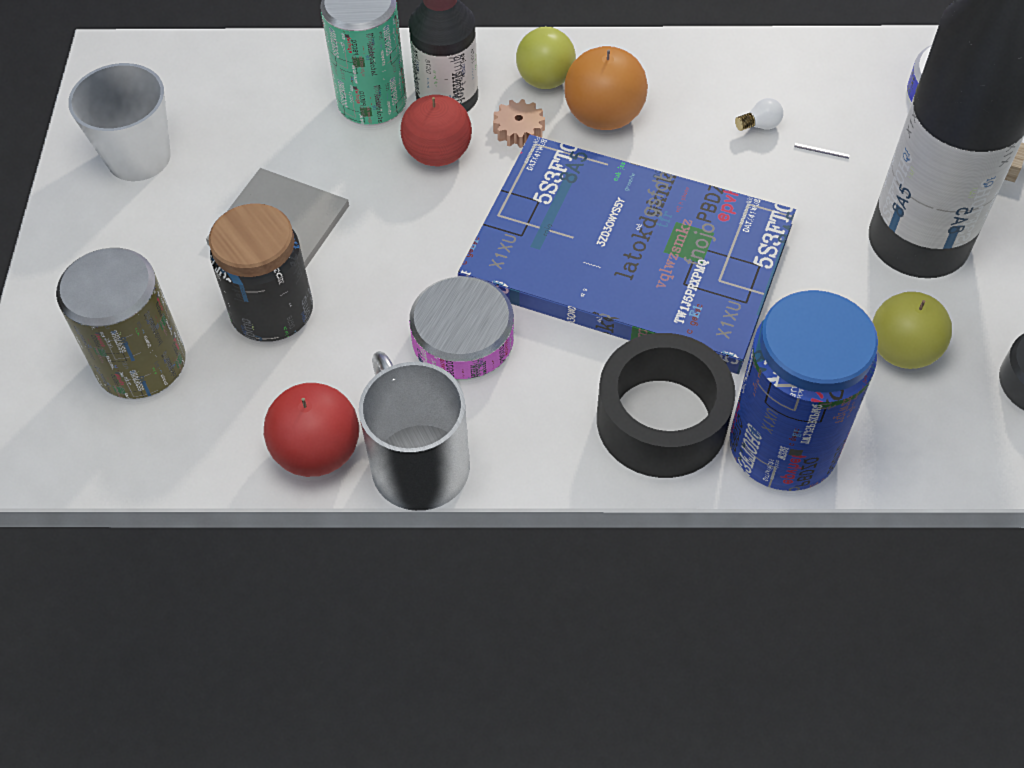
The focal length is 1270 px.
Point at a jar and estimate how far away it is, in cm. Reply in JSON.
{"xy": [260, 272], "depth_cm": 98.2}
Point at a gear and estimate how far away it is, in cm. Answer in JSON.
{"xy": [518, 122], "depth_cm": 117.3}
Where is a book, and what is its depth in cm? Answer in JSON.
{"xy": [630, 248], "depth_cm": 108.3}
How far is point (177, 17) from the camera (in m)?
2.343
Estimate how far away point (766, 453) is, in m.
0.939
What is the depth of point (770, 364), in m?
0.870
